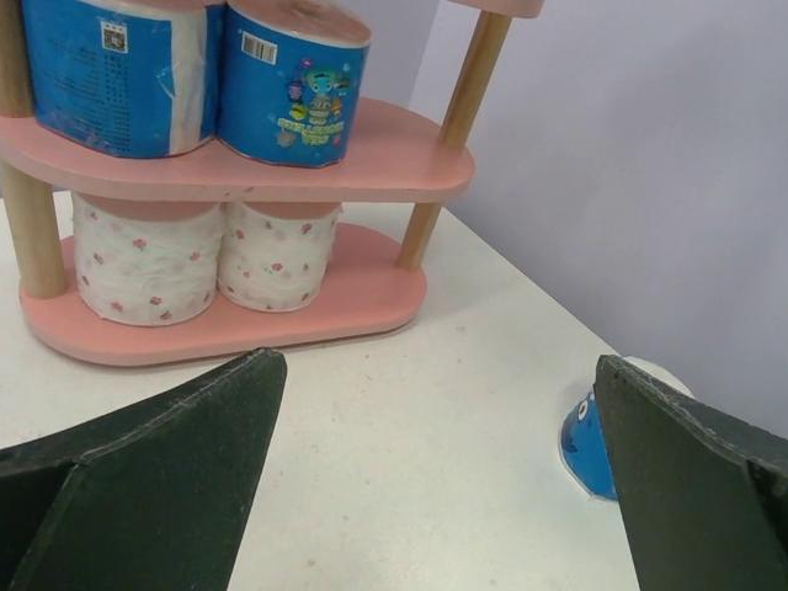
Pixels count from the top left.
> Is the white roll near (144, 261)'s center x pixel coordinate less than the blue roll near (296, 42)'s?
yes
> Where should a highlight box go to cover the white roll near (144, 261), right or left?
left
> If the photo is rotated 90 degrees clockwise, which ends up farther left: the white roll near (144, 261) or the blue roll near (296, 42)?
the white roll
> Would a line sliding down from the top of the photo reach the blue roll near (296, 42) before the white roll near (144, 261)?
yes
